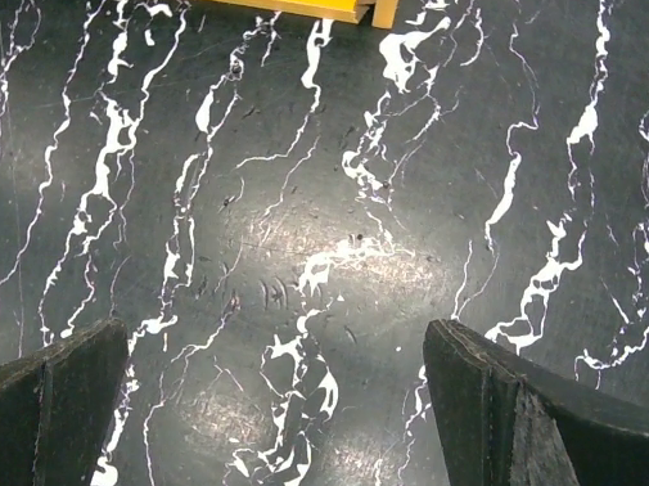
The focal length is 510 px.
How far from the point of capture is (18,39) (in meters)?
0.335

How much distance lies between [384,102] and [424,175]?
54mm

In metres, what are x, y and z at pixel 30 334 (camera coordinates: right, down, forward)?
(-0.188, 0.058, 0.310)

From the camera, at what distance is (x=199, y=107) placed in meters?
0.330

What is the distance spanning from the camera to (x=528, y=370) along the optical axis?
99mm

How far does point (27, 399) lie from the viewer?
0.090 meters

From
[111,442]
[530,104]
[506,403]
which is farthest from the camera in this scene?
[530,104]

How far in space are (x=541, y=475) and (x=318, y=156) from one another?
0.267m

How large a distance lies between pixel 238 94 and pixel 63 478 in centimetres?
27.1

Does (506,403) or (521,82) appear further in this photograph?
(521,82)

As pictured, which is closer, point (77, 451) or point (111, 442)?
point (77, 451)

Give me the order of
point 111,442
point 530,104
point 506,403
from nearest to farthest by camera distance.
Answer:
point 506,403 < point 111,442 < point 530,104

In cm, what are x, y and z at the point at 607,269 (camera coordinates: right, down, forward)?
(17.5, 1.7, 31.9)

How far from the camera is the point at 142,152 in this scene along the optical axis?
1.068 ft

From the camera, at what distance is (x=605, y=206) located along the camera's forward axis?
1.062ft

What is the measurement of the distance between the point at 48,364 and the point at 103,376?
0.093ft

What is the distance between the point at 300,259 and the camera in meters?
0.318

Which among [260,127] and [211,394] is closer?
[211,394]

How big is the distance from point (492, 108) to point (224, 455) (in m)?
0.276

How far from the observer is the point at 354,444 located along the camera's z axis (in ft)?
0.996

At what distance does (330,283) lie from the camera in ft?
1.037

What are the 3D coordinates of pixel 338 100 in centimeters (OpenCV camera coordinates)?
(0.9, -9.1, 33.1)

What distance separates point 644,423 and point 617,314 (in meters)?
0.284
